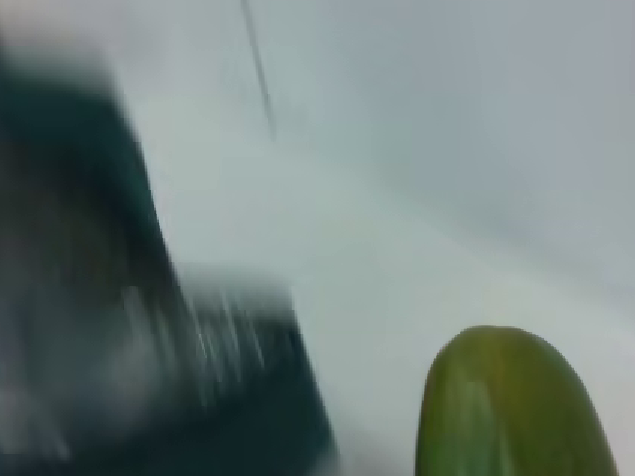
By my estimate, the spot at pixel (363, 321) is 0.51m from the camera.
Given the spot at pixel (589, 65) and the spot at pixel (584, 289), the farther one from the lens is the spot at pixel (584, 289).
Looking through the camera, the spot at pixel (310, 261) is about 0.57m away.
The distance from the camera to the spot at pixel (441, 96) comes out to 0.51m.
